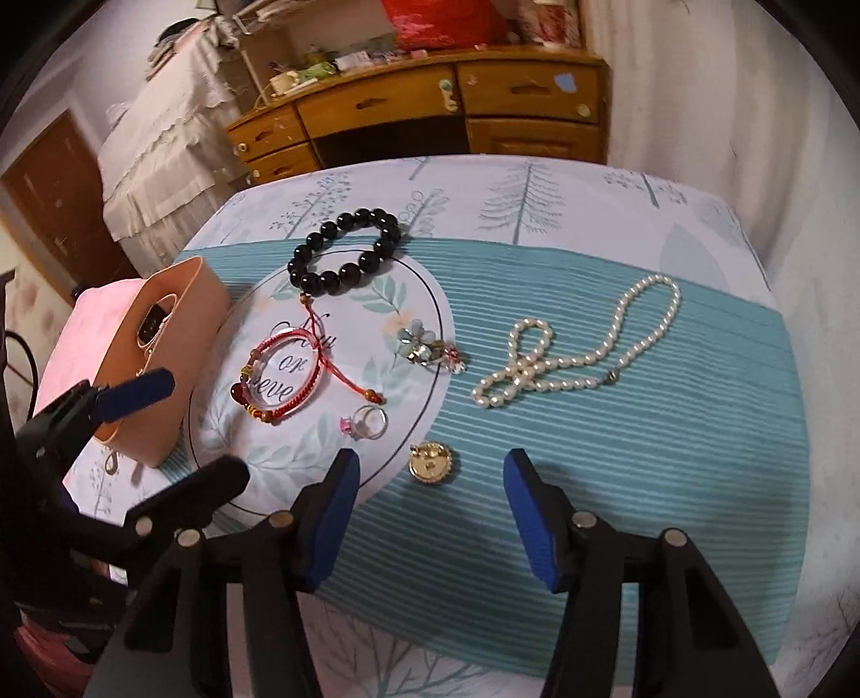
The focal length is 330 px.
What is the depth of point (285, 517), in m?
0.074
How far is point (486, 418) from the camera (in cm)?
15.1
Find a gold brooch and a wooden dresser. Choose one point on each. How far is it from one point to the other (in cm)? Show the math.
Gold brooch: at (431, 461), depth ≈ 14.2 cm
Wooden dresser: at (511, 100), depth ≈ 56.6 cm
Offset across the image ≈ 70.0 cm
Depth offset = 56.6 − 14.2 = 42.4 cm
Distance = √(offset across the image² + depth offset²) = √(70.0² + 42.4²) = 81.8 cm
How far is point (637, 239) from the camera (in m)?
0.189
